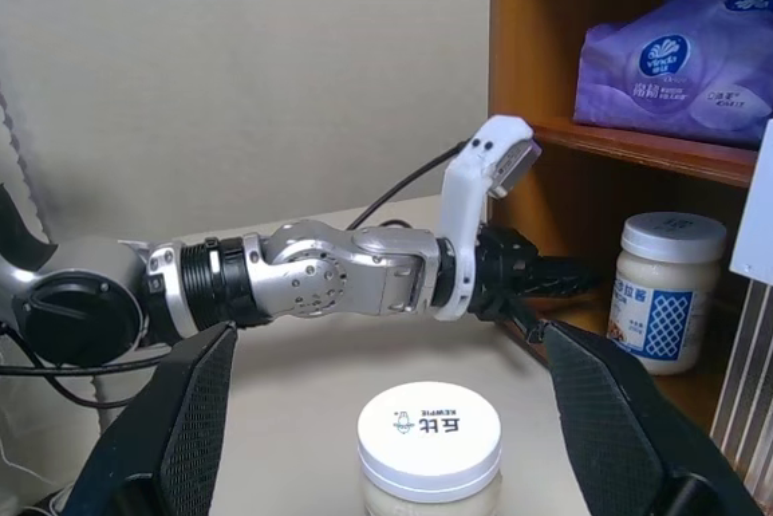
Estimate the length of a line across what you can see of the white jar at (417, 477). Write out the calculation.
Actual size ≈ 5.4 cm
Opposite edges: (363, 477), (500, 477)
Size in pixels = 500 − 363 = 137 px
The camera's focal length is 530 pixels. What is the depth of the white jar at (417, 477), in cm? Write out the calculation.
Distance = focal length × actual size / size in pixels = 530 × 5.4 / 137 = 20.9 cm
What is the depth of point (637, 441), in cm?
7.3
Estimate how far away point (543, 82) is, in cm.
37.9
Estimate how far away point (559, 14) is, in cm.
36.2
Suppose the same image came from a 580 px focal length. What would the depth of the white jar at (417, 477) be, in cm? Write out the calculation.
Distance = focal length × actual size / size in pixels = 580 × 5.4 / 137 = 22.9 cm
